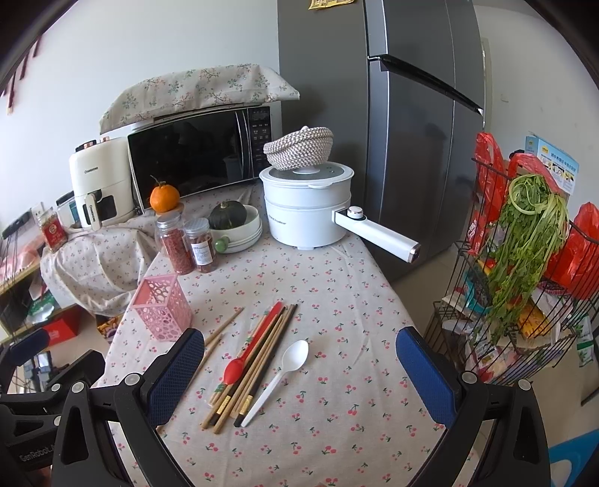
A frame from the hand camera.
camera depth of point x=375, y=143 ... 54.0cm
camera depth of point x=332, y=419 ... 25.0cm
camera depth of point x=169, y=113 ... 44.9cm
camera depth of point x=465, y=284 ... 39.7cm
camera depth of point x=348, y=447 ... 21.3cm
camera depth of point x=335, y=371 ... 31.4cm
